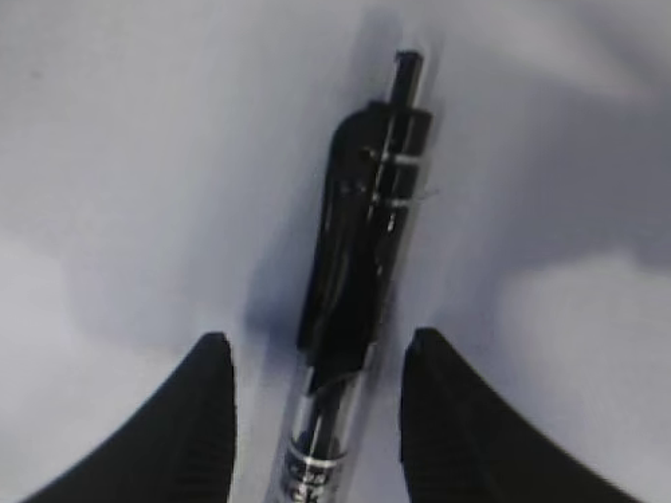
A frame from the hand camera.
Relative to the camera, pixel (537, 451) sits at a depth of 8 centimeters.
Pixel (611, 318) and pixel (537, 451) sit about 5 centimeters from each other.
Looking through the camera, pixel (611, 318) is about 12 centimeters away.
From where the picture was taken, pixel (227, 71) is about 12 centimeters away.
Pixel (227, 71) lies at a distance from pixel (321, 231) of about 3 centimeters.
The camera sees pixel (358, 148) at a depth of 11 centimeters.
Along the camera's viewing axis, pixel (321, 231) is 12 centimeters out.
